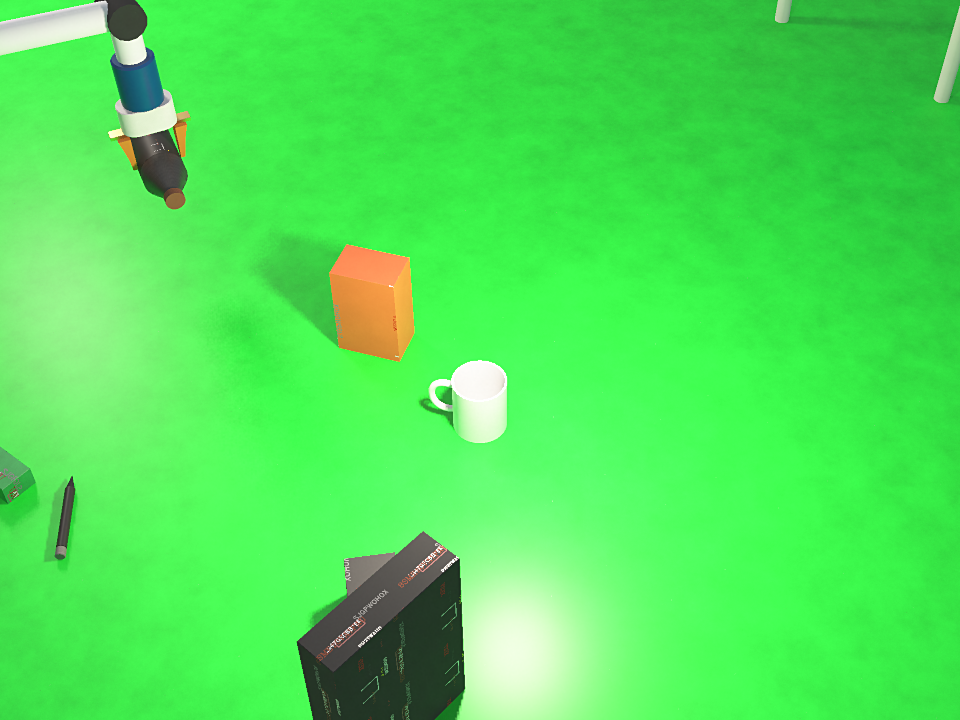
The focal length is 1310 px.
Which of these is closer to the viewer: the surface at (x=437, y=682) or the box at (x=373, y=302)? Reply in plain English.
Of the box at (x=373, y=302) and the surface at (x=437, y=682), the one nearer the lens is the surface at (x=437, y=682).
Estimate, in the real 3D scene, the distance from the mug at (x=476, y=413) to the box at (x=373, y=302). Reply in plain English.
The direct distance between the mug at (x=476, y=413) and the box at (x=373, y=302) works out to 0.24 metres.
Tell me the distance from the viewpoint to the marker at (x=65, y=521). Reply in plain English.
The estimated depth of the marker at (x=65, y=521) from the camera is 1.79 metres.
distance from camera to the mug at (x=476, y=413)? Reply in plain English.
In camera coordinates, the mug at (x=476, y=413) has a depth of 1.85 metres.
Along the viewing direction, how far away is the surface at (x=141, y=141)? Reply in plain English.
Measured from the camera, the surface at (x=141, y=141) is 1.99 metres away.
